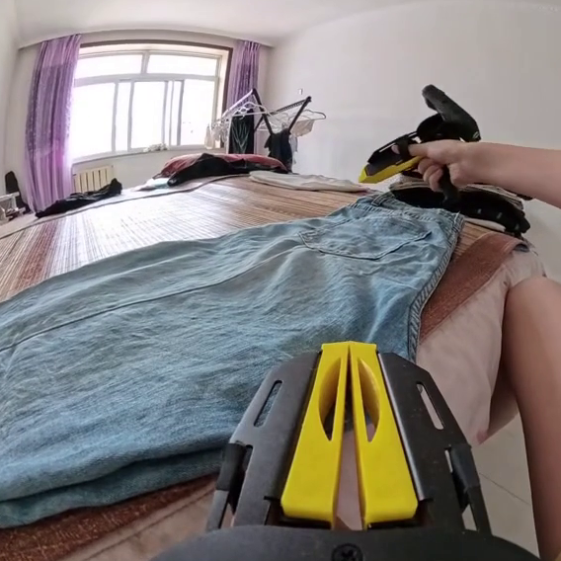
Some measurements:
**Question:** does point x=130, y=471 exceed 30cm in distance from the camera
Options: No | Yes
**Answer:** No

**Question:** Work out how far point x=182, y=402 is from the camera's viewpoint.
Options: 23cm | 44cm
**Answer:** 23cm

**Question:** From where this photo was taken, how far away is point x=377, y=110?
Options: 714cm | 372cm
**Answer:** 372cm

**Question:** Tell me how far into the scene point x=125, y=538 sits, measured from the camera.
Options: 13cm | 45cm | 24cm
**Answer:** 13cm

